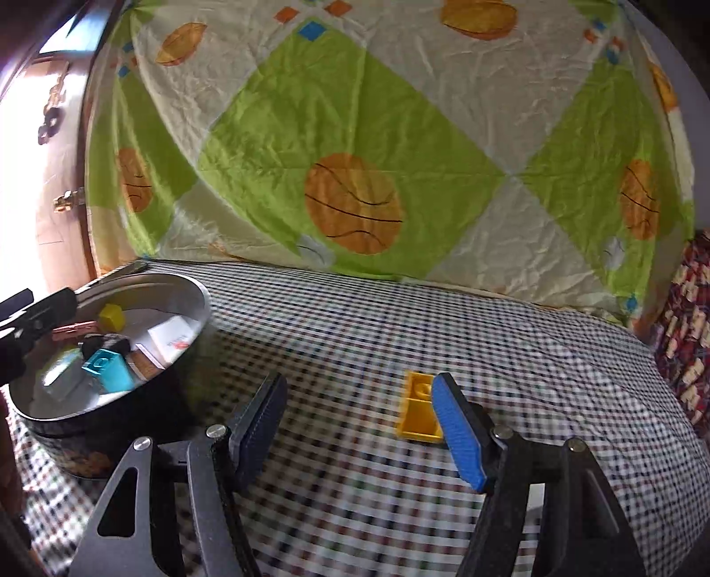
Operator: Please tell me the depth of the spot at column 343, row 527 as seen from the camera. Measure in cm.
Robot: 12.6 centimetres
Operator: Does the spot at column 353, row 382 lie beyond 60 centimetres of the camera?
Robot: nope
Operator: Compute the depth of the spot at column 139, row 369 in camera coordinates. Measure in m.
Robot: 0.196 metres
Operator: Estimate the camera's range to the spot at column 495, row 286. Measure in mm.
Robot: 425 millimetres
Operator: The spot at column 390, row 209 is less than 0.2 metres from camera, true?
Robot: nope
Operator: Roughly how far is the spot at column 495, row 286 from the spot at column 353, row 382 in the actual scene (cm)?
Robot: 31.3 centimetres
